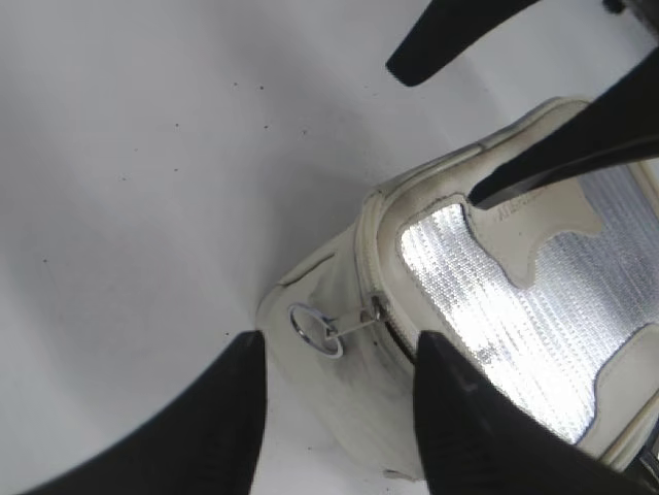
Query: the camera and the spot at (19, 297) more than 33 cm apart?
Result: No
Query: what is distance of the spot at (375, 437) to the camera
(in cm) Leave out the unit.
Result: 25
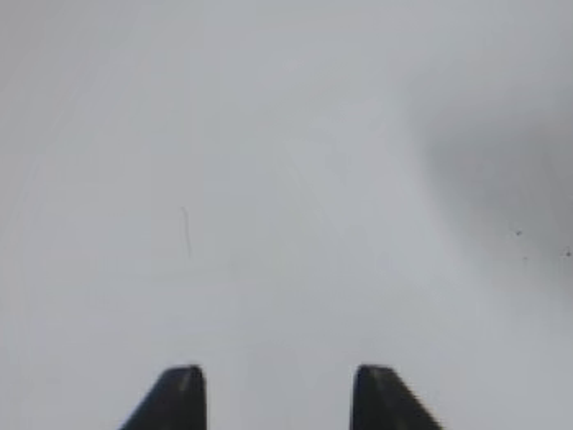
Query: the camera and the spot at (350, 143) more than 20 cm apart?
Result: Yes
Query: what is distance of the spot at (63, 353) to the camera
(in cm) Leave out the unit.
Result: 42
